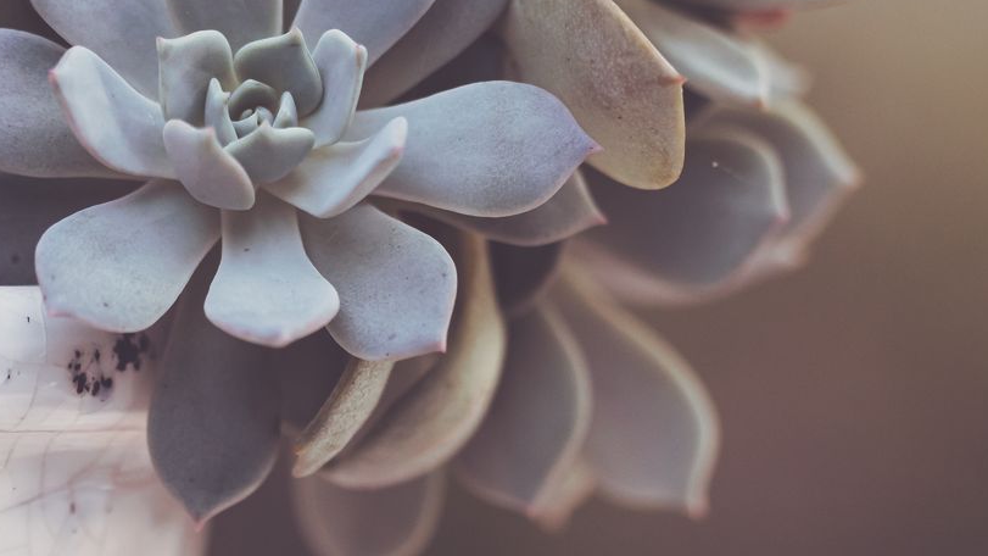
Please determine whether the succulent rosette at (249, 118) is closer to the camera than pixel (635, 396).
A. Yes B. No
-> A.
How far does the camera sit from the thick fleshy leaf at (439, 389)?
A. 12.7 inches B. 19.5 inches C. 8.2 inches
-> C.
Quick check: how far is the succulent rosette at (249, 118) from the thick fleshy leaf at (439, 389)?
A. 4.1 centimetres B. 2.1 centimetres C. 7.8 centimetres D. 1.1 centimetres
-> A.
